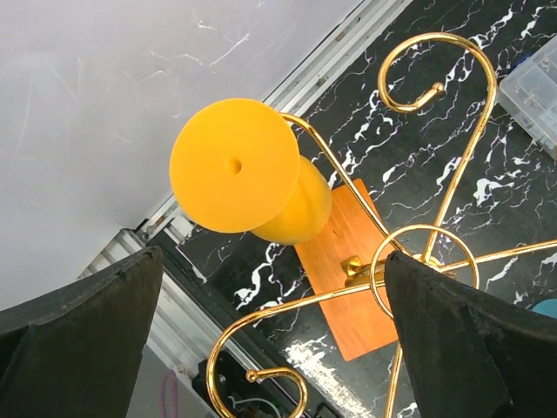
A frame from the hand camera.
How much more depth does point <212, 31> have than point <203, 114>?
Around 6.1 inches
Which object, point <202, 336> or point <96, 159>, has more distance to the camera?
Point <202, 336>
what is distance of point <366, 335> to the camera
Around 19.0 inches
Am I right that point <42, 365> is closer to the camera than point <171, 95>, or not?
Yes
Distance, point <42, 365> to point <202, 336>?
Around 18.7 inches
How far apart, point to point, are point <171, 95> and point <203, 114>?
Around 8.1 inches
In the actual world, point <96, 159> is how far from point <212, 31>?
Around 6.8 inches
